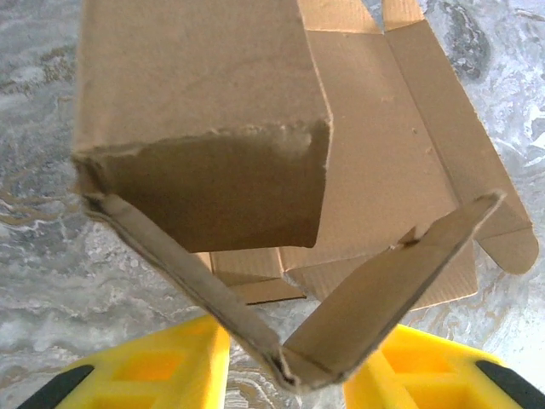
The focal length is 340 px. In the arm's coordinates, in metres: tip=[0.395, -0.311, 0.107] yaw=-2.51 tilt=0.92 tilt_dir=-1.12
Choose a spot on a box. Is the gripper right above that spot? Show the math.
Box: pixel (411, 161)
Going straight down, the gripper lands at: (241, 347)
Offset right in the picture ~ 0.116 m
Offset up in the picture ~ 0.125 m
Picture right, in the arm's axes = (cos(yaw), sin(yaw)) = (cos(-2.51), sin(-2.51)) = (-0.807, -0.590)
Picture up, in the arm's axes = (-sin(yaw), cos(yaw)) = (0.590, -0.807)
Move = offset right * picture right + offset up * picture up = 0.116 * (-0.807, -0.590) + 0.125 * (0.590, -0.807) = (-0.020, -0.169) m
Target = tip + move = (0.395, -0.311) + (-0.020, -0.169) = (0.375, -0.480) m
Distance to move = sqrt((-0.020)**2 + (-0.169)**2) = 0.170 m
Lined up (within 0.02 m)? 0.170 >= 0.02, so no
